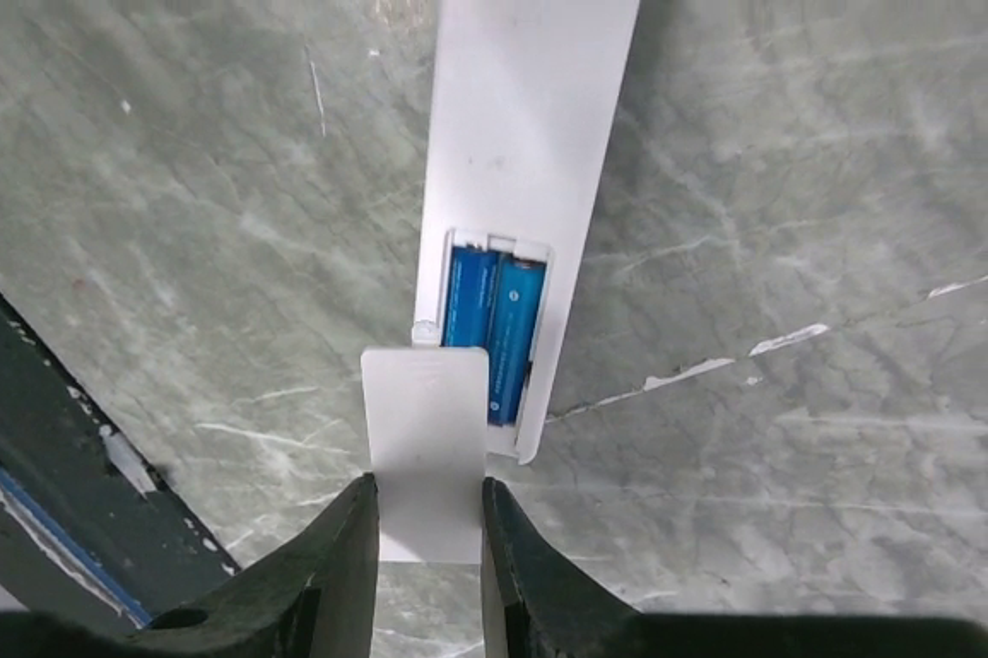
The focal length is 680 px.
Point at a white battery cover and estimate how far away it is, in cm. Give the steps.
Position in the image: (428, 436)
Edges: (371, 455), (486, 455)
Size in the image = 486 - 371 = 115 px
True size ≈ 2.4 cm
Depth = focal length × true size / size in the image = 680 × 2.4 / 115 = 14.2 cm
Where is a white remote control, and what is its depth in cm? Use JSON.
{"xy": [527, 120], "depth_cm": 12.9}
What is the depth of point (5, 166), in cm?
18.3
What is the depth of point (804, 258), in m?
0.153
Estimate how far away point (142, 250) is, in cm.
18.9
